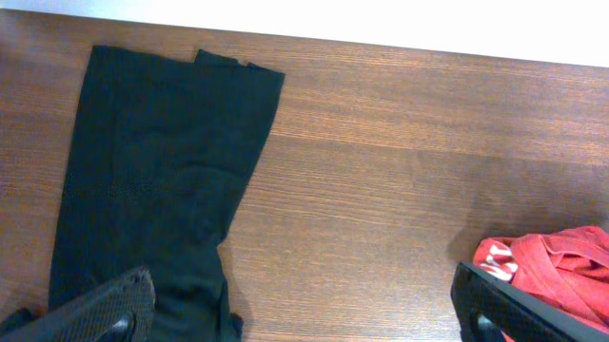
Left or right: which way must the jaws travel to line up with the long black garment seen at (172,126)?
left

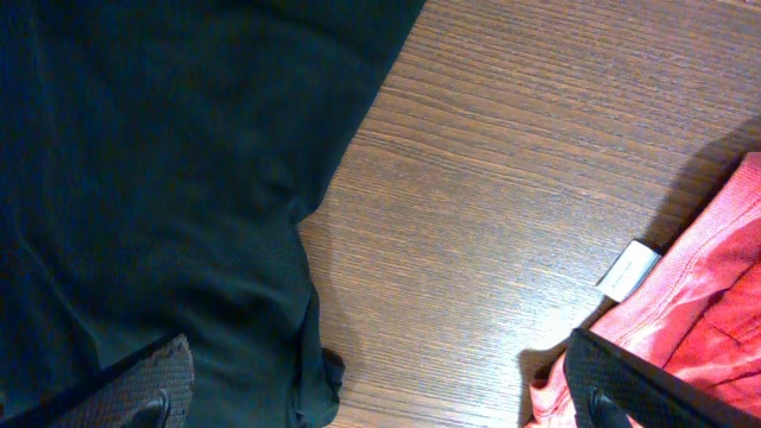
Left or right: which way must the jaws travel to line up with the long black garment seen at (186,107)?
left

